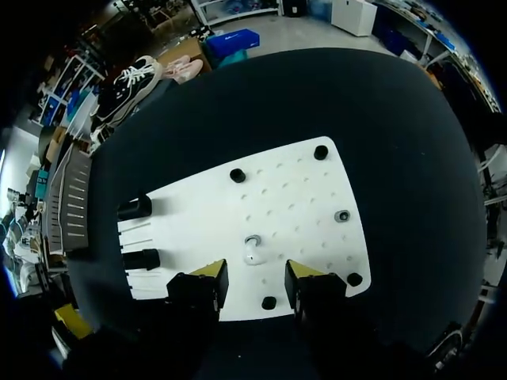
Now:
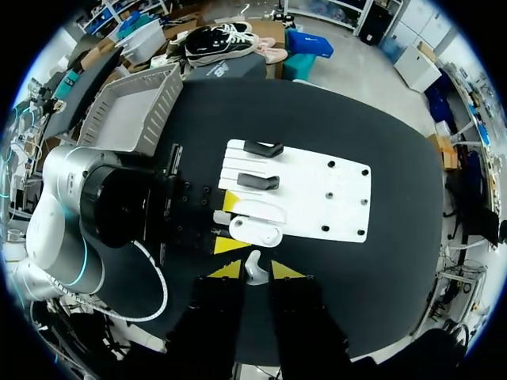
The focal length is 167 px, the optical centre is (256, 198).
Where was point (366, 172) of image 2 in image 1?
[323, 150]
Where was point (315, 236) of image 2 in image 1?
[259, 314]
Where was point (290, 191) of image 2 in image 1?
[189, 255]
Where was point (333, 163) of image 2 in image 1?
[239, 172]
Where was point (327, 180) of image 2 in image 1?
[243, 209]
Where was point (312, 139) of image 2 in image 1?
[203, 149]
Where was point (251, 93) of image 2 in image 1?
[133, 133]
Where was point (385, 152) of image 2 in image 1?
[349, 97]
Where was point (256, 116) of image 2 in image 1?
[137, 161]
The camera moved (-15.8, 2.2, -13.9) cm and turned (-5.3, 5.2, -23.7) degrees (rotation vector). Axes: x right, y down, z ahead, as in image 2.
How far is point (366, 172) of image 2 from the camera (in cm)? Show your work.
Same point in image 1: (323, 150)
Lens distortion: too large to triangulate
Depth ≈ 28.4 cm
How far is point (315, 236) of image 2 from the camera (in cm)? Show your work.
Same point in image 1: (259, 314)
Lens distortion: too large to triangulate
Depth ≈ 28.2 cm
